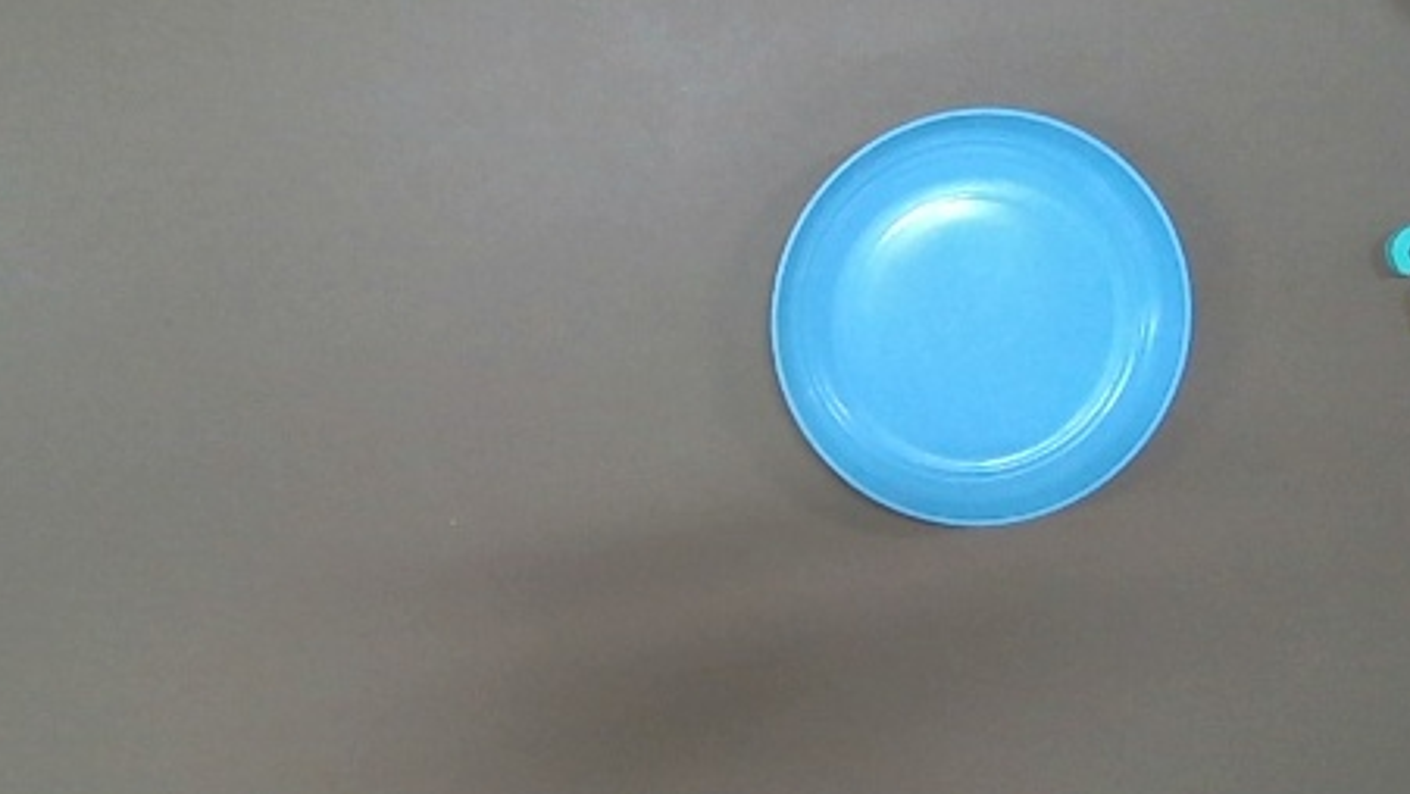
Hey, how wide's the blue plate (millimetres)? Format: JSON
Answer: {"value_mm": 196}
